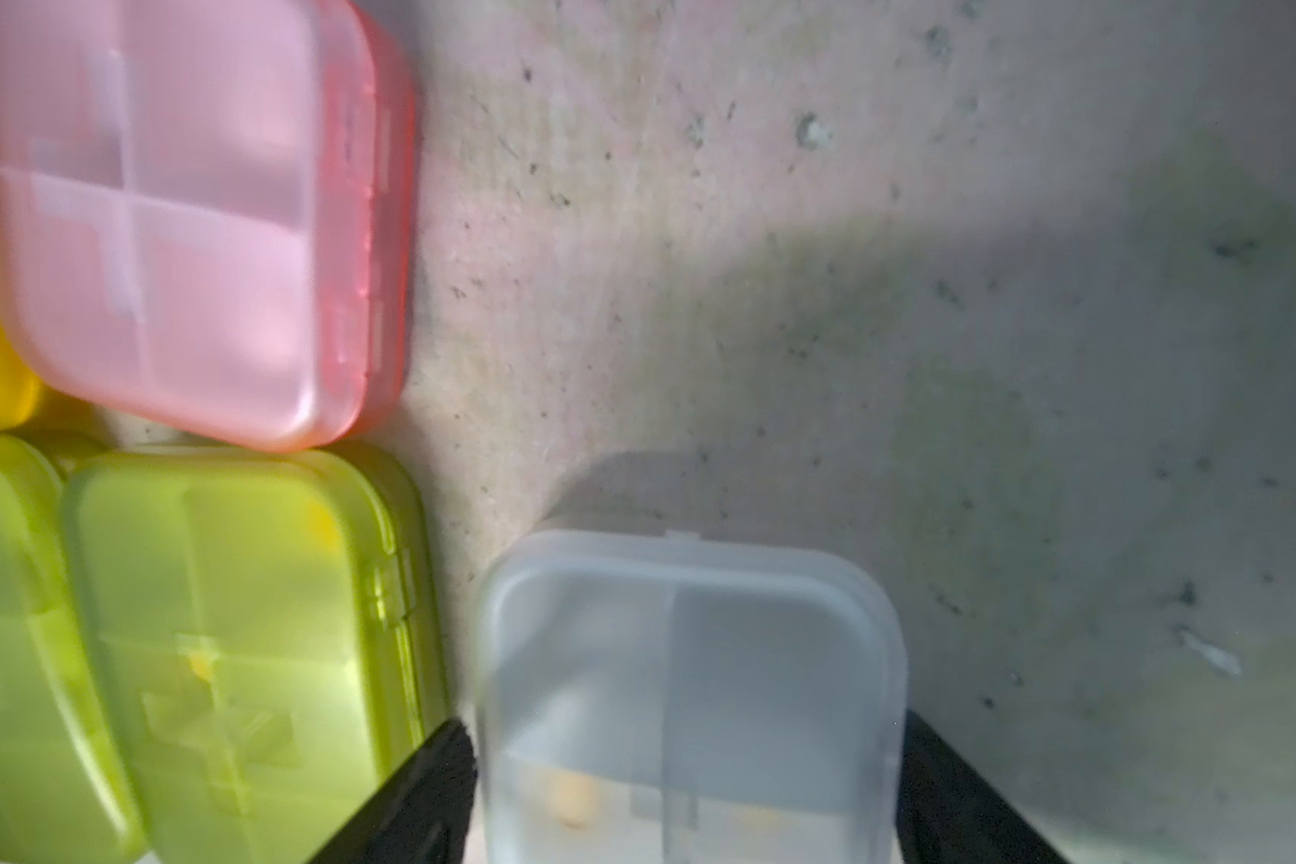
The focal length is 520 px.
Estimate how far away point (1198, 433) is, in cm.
7.7
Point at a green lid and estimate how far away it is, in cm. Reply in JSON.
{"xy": [249, 563], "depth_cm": 9.1}
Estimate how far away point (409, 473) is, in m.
0.105
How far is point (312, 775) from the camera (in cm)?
10.0
